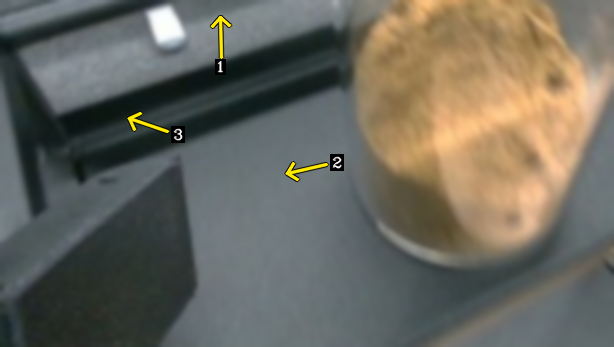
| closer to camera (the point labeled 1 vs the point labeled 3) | the point labeled 3 |
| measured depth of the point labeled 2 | 239 millimetres |
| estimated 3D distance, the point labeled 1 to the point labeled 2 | 1389 millimetres |
